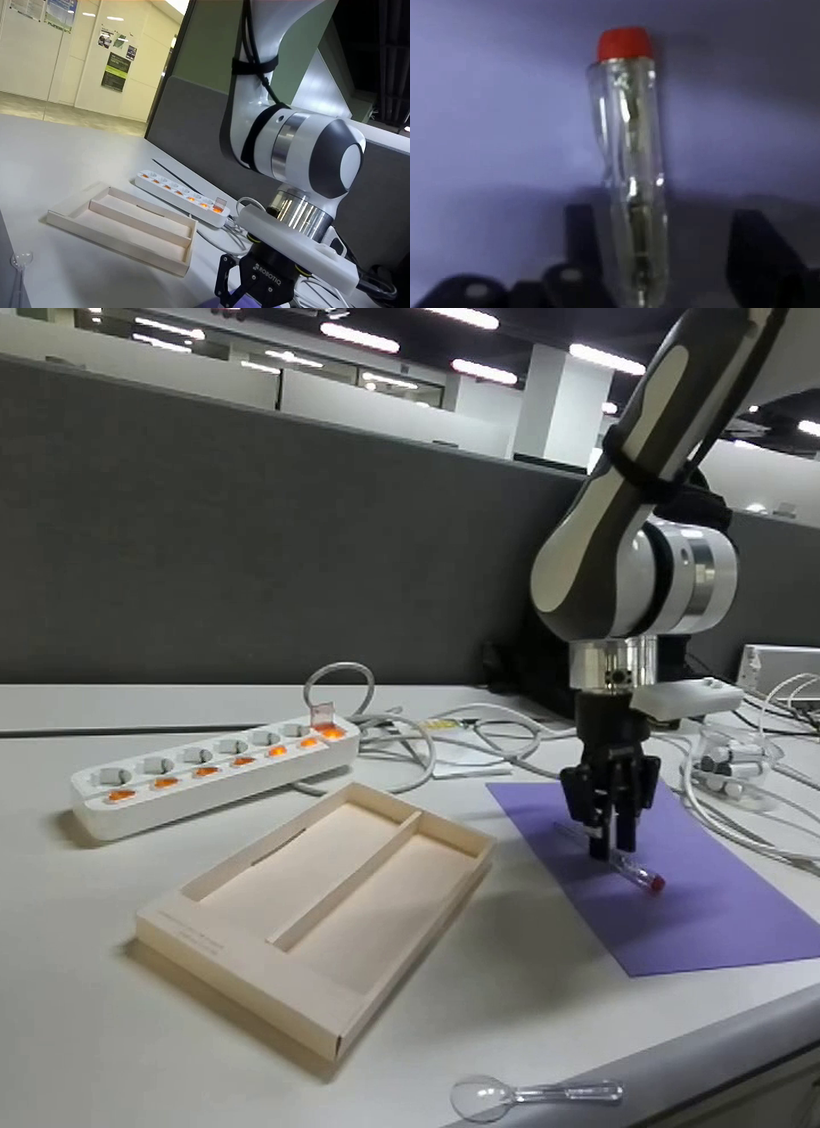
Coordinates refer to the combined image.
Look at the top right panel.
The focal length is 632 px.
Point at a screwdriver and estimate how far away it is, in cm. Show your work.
Location: (633, 148)
Edges: (605, 188), (664, 184)
Span in the image = √((664 - 605)² + (188 - 184)²) = 59 px
Physical span ≈ 1.7 cm
Depth = focal length × physical span / span in the image = 632 × 1.7 / 59 = 18.2 cm
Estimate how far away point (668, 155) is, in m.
0.19
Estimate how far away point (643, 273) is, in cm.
18.0
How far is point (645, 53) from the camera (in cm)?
18.0
